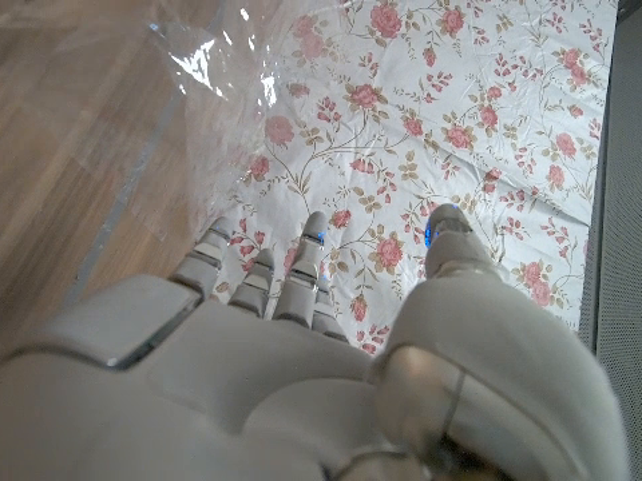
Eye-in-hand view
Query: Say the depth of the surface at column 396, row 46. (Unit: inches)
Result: Its depth is about 28.5 inches.
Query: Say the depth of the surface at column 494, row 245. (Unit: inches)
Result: Its depth is about 26.9 inches.
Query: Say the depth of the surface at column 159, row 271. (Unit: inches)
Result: Its depth is about 15.9 inches.
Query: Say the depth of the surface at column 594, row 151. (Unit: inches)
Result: Its depth is about 31.4 inches.
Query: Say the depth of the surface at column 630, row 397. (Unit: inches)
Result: Its depth is about 43.3 inches.
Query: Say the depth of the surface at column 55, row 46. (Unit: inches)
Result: Its depth is about 6.1 inches.
